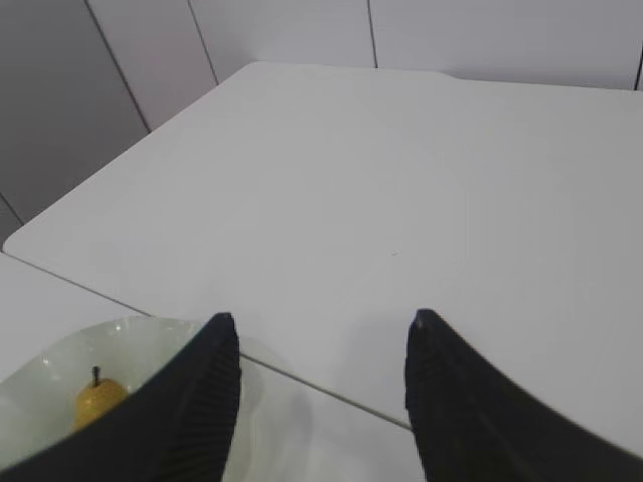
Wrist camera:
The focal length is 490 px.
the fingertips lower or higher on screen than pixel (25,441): higher
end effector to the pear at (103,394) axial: 16.6 cm
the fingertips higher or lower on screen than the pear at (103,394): higher
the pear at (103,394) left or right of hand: left
